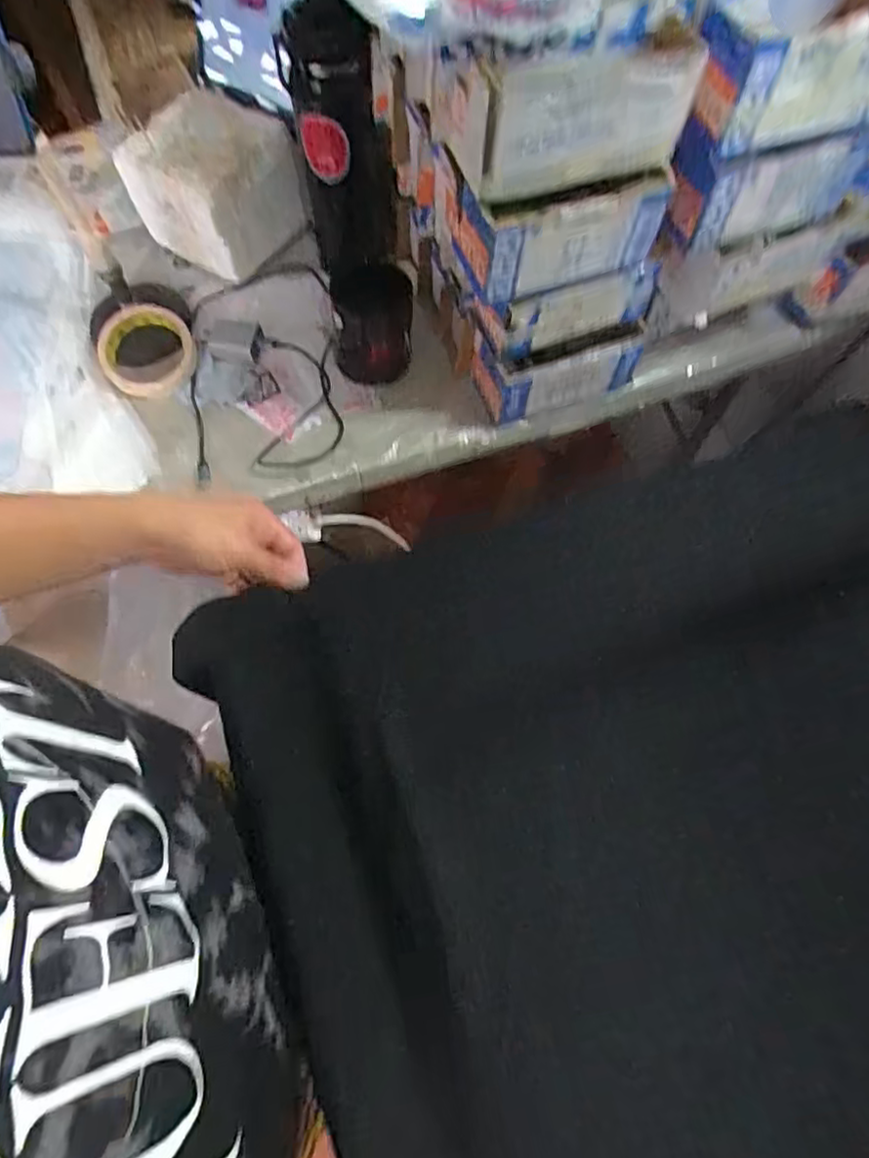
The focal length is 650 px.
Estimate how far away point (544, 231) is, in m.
0.469
